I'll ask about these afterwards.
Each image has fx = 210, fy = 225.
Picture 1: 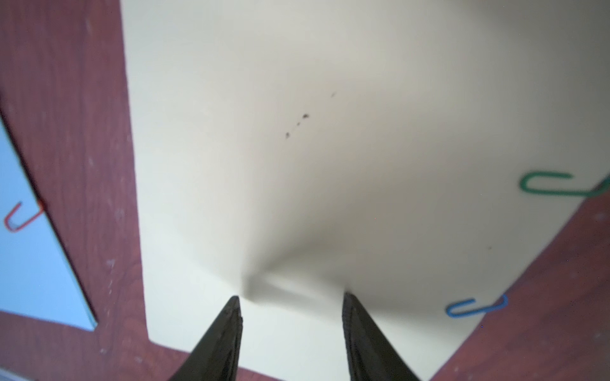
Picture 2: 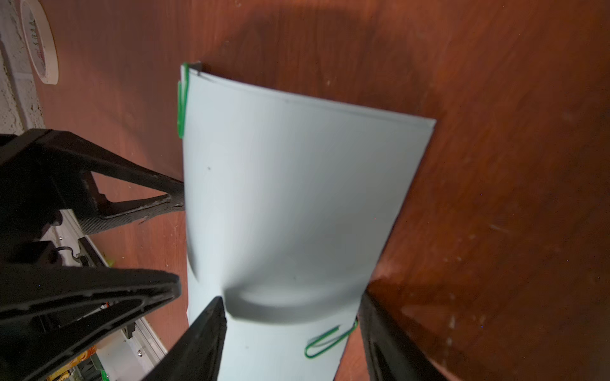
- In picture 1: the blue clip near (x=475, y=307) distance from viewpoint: 91 millimeters
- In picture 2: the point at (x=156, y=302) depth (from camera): 107 millimeters
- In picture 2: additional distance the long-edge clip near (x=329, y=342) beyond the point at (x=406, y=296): 23 millimeters
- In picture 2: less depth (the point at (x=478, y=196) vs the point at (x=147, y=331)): The point at (x=478, y=196)
